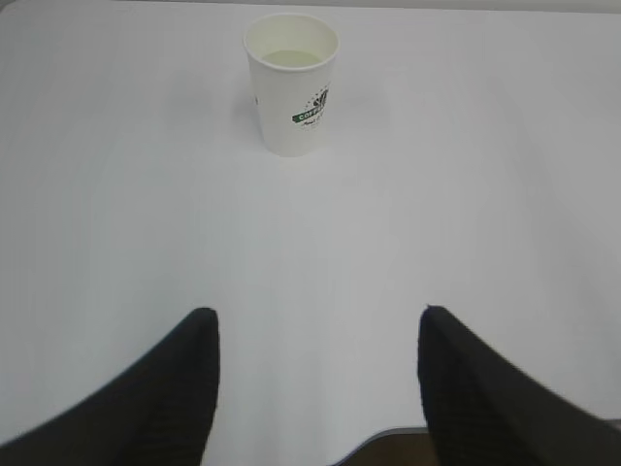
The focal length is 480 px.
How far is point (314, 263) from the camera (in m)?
0.41
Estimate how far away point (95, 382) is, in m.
0.34
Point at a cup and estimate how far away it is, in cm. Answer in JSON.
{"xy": [292, 82], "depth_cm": 40.0}
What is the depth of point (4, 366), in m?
0.34
